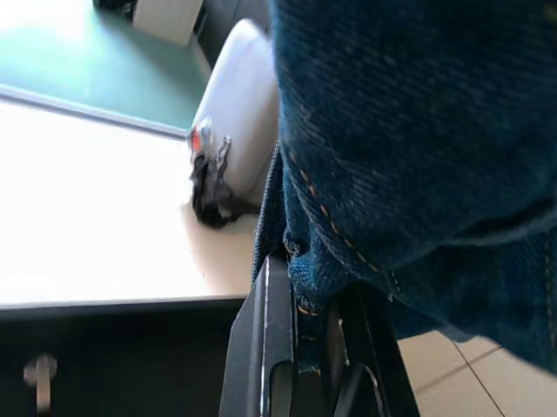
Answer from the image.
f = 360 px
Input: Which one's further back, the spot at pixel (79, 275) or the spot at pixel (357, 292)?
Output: The spot at pixel (79, 275).
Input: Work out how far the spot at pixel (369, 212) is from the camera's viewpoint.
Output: 2.4 inches.
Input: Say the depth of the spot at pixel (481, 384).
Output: 32.0 inches.
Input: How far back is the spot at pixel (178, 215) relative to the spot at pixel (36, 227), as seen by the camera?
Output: 8.4 inches.
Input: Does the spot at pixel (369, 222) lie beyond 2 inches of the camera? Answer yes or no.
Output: Yes.
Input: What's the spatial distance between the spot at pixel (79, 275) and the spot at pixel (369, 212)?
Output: 36.6 inches.
